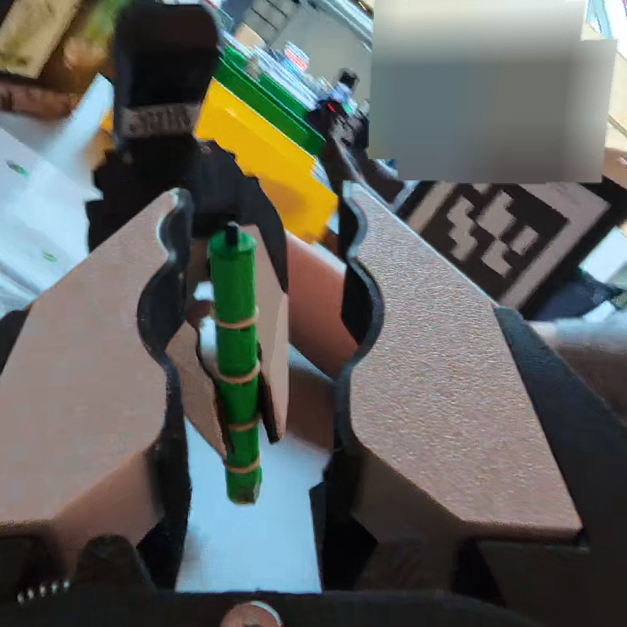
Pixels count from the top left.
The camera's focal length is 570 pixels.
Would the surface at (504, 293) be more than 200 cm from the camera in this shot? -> No.
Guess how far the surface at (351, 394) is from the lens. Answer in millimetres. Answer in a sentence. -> The surface at (351, 394) lies at roughly 81 mm from the camera.
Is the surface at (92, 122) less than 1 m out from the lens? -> Yes.
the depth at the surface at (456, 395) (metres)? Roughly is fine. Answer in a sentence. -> The surface at (456, 395) appears at a camera distance of 0.08 m.
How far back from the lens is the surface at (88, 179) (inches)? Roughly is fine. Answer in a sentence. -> In camera coordinates, the surface at (88, 179) has a depth of 18 in.
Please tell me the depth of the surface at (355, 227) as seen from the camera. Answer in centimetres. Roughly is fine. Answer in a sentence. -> The surface at (355, 227) is at a depth of 12 cm.
